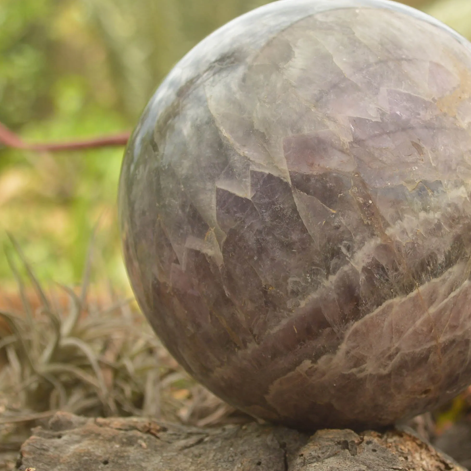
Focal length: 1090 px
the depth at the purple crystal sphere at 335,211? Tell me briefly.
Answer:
From the lens, the purple crystal sphere at 335,211 is about 27.0 centimeters away.
